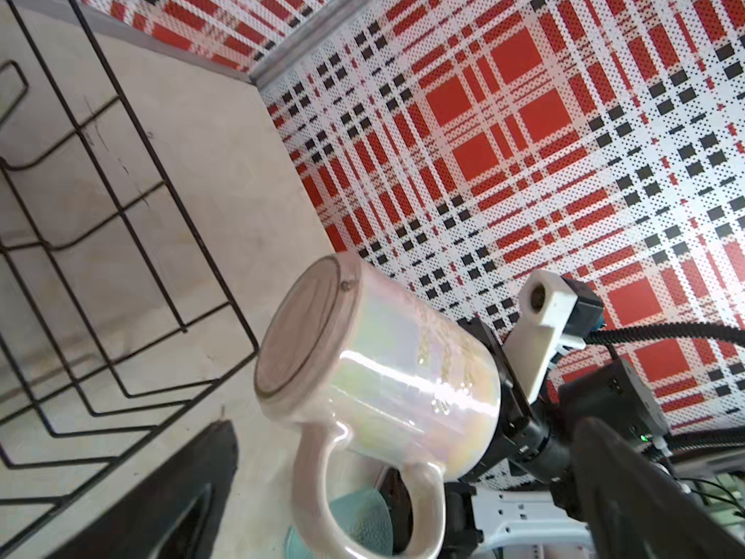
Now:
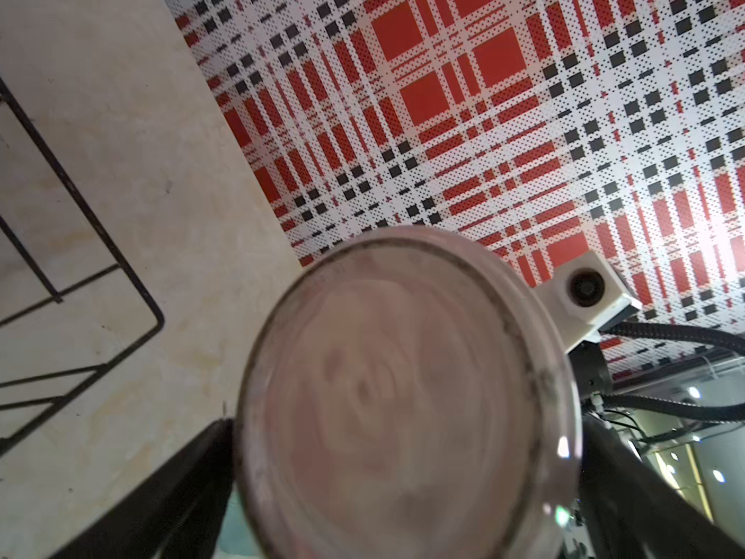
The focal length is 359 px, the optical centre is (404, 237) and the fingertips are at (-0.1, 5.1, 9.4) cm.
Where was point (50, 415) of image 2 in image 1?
[182, 413]
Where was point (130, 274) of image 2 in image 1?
[236, 310]
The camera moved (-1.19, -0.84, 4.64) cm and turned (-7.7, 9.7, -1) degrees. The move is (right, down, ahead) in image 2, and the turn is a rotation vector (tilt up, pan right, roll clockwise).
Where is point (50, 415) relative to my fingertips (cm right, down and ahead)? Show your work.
Same point in image 1: (182, 413)
Lens distortion: small
Corrected for the turn = (182, 413) rotated by (7.7, -9.7, 1) degrees = (101, 370)
Disparity in x = 101 − 50 = 51 px
Pixels from centre = 101 − 404 = -303 px
Depth = (focal length × move right − pixels from centre × move ahead) / disparity = (359 × (-1.19) − (-303) × 4.64) / 51 = (-427.21 − (-1405.92)) / 51 = 978.71 / 51 = 19.2 cm
Right of the camera ≈ -19.1 cm
Down from the camera ≈ 8.9 cm
From the fingertips = (right, down, depth) − fingertips = (-19.1, 8.9, 19.2) − (-0.1, 5.1, 9.4) = (-19.0, 3.8, 9.8) cm
Between the fingers? no
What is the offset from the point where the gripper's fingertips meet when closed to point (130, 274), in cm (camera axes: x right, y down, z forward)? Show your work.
Same point in image 1: (236, 310)
Lens distortion: small
Corrected for the turn = (236, 310) rotated by (7.7, -9.7, 1) degrees = (158, 262)
Disparity in x = 158 − 130 = 28 px
Pixels from centre = 158 − 404 = -246 px
Depth = (focal length × move right − pixels from centre × move ahead) / disparity = (359 × (-1.19) − (-246) × 4.64) / 28 = (-427.21 − (-1141.44)) / 28 = 714.23 / 28 = 25.5 cm
Right of the camera ≈ -19.6 cm
Down from the camera ≈ 2.5 cm
From the fingertips = (right, down, depth) − fingertips = (-19.6, 2.5, 25.5) − (-0.1, 5.1, 9.4) = (-19.5, -2.6, 16.1) cm
Between the fingers? no
